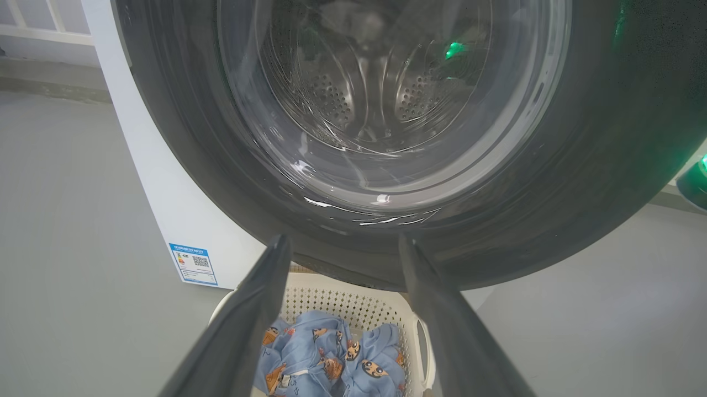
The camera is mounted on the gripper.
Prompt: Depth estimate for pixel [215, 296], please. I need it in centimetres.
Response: 51.0 centimetres

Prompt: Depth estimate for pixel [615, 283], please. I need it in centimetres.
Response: 68.9 centimetres

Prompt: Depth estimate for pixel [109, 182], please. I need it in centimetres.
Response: 71.4 centimetres

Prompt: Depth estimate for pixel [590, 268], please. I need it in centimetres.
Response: 72.2 centimetres

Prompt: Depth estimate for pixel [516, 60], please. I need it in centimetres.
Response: 26.1 centimetres

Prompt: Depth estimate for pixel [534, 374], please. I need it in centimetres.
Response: 48.1 centimetres

